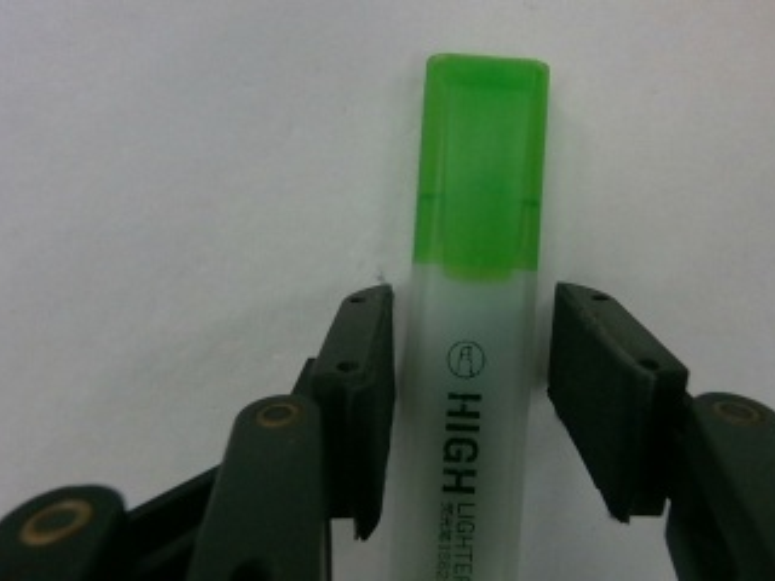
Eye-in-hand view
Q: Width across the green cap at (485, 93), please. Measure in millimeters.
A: 23
